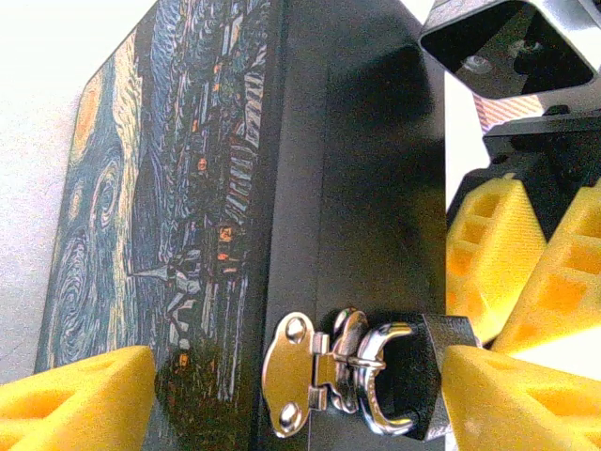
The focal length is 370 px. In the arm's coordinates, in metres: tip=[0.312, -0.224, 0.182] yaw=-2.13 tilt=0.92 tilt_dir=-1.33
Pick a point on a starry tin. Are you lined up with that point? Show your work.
Starry tin: at (168, 216)
Where the gripper would land if it went straight down: (298, 366)
Error right in the image ~ -0.022 m
Error up in the image ~ 0.041 m
Image right, in the arm's axes = (cos(yaw), sin(yaw)) = (cos(-2.13), sin(-2.13)) = (-0.531, -0.848)
Image up, in the arm's axes = (-sin(yaw), cos(yaw)) = (0.848, -0.531)
Move = error right * image right + error up * image up = -0.022 * (-0.531, -0.848) + 0.041 * (0.848, -0.531) = (0.046, -0.003) m
Target = tip + move = (0.312, -0.224) + (0.046, -0.003) = (0.358, -0.227) m
Distance to move = sqrt(0.046**2 + (-0.003)**2) = 0.046 m
Lined up (within 0.02 m)? 0.046 >= 0.02, so no
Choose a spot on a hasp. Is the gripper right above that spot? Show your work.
Hasp: at (294, 376)
Where the gripper would land if it went straight down: (298, 366)
Error right in the image ~ -0.011 m
Error up in the image ~ 0.001 m
Image right, in the arm's axes = (cos(yaw), sin(yaw)) = (cos(-2.13), sin(-2.13)) = (-0.531, -0.848)
Image up, in the arm's axes = (-sin(yaw), cos(yaw)) = (0.848, -0.531)
Move = error right * image right + error up * image up = -0.011 * (-0.531, -0.848) + 0.001 * (0.848, -0.531) = (0.007, 0.009) m
Target = tip + move = (0.312, -0.224) + (0.007, 0.009) = (0.319, -0.215) m
Distance to move = sqrt(0.007**2 + 0.009**2) = 0.011 m
Lined up (within 0.02 m)? 0.011 < 0.02, so yes
